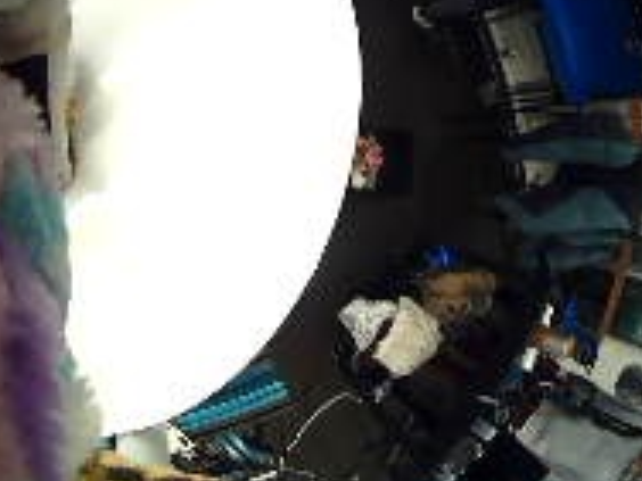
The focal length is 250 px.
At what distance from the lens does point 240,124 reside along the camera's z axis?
0.889 ft

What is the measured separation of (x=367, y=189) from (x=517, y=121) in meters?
1.528

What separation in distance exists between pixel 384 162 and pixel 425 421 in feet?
4.432

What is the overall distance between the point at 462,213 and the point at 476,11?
1.251m

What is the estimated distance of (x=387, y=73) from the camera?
3.793 ft

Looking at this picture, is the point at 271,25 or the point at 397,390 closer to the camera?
the point at 271,25

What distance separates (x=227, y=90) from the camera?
0.254 m

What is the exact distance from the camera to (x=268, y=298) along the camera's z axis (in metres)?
0.342

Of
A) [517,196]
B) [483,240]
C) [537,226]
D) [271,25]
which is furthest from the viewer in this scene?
[483,240]

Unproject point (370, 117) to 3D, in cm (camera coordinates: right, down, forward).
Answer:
(24.6, -61.6, 118.0)

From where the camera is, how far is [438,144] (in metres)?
1.391

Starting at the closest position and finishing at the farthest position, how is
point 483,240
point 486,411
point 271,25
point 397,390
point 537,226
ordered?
point 271,25, point 486,411, point 537,226, point 397,390, point 483,240

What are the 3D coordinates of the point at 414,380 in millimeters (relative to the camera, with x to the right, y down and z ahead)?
(695, 1084, 1758)

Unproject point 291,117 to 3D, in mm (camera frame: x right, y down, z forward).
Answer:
(-37, -150, 292)

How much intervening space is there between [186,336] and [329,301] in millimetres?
1071

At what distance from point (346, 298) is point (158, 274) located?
117.7 cm

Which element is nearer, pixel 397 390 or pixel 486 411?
pixel 486 411

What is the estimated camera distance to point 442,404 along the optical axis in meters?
1.593

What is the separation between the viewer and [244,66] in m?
0.252

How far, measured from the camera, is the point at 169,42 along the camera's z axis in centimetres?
21.0

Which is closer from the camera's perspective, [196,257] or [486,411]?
[196,257]

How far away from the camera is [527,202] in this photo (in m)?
0.909

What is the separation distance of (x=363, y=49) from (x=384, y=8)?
346mm
